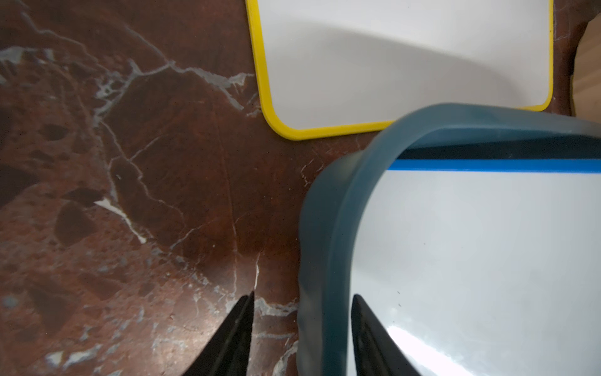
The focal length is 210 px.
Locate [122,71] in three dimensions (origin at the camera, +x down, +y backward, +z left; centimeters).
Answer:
(-5.0, -9.8, 8.3)

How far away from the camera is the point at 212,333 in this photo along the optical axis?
118mm

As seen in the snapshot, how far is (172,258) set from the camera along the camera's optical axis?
0.11 m

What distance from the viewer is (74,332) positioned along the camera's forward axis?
9.7 centimetres

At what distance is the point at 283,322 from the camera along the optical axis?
13.2 centimetres

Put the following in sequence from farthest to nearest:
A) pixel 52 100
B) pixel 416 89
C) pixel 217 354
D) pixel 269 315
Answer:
pixel 416 89, pixel 269 315, pixel 52 100, pixel 217 354

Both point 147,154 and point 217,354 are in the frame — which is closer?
point 217,354

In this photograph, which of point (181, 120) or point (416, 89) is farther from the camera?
point (416, 89)

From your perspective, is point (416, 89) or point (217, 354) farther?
point (416, 89)

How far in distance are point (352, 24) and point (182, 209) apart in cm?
14.5

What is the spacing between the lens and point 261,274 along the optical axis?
0.13 m

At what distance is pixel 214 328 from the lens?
0.12 meters

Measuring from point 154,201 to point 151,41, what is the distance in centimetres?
7.2

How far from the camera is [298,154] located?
130 millimetres

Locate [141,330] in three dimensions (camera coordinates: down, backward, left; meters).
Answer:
(0.067, -0.106, 0.079)

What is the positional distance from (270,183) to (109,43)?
0.10 metres

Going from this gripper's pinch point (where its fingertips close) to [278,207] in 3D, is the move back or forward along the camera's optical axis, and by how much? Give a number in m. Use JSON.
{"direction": "forward", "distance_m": 0.032}

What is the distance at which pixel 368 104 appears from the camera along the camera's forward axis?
14.1 centimetres

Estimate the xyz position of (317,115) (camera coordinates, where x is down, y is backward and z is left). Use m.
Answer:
(-0.041, -0.129, -0.011)

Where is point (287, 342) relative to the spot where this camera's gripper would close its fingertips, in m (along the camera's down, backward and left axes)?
(0.042, -0.039, 0.008)

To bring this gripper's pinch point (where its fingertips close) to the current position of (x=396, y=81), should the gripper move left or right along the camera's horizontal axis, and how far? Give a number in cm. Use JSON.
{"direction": "right", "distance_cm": 6.8}

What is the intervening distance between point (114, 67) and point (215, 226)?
0.08 meters

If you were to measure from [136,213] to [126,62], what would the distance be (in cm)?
6.7

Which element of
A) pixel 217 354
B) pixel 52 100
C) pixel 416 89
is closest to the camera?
pixel 217 354

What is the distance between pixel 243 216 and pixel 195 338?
0.220 feet

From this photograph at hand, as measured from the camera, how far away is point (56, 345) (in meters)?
0.10

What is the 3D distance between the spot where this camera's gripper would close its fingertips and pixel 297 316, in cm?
4.8
